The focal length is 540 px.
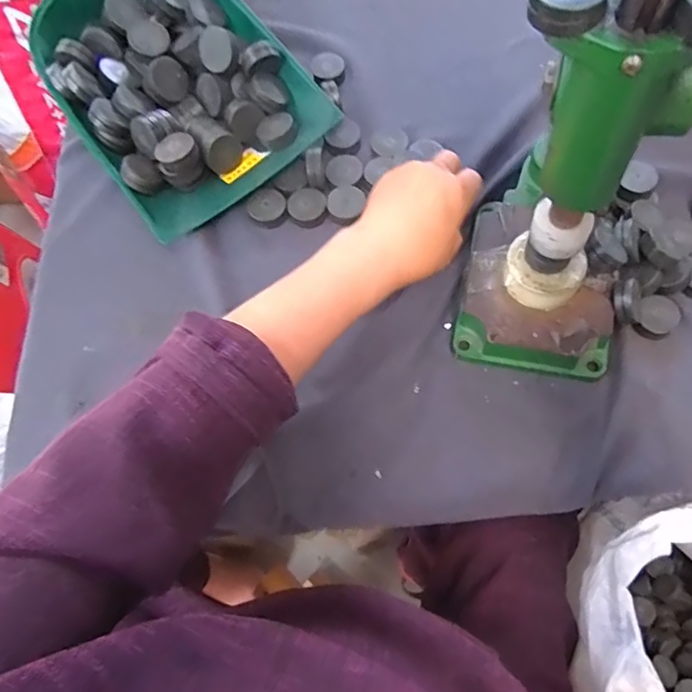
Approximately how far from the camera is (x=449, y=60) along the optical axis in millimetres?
575

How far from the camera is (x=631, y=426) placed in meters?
0.364

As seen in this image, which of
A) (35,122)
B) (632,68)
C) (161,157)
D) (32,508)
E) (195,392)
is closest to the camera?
(632,68)

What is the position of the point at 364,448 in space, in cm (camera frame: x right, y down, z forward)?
(1.4, 7.6, 38.8)

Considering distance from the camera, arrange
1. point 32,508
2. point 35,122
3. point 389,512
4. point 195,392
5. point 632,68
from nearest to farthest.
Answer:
point 632,68, point 32,508, point 195,392, point 389,512, point 35,122

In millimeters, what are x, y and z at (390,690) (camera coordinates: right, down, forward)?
(22, 171, 252)

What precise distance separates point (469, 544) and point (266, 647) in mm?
201

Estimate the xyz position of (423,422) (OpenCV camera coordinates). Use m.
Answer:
(0.058, 0.057, 0.392)

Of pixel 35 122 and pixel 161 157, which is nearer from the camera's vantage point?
pixel 161 157

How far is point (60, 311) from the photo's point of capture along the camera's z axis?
0.503 m

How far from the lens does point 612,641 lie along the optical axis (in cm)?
36.1

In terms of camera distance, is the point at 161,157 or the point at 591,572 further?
the point at 161,157

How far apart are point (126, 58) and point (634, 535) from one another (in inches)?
23.13

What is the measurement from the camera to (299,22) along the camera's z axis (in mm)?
563

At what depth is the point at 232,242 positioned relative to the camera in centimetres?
48.4

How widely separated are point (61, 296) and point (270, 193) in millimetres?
203

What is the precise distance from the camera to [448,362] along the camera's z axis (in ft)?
1.341

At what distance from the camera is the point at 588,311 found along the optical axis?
386 millimetres

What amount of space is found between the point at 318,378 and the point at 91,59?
0.339 m

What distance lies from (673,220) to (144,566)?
459 millimetres

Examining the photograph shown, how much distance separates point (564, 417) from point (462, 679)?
0.639 feet

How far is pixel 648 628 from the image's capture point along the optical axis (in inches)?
23.21

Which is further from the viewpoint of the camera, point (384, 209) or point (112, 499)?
point (384, 209)
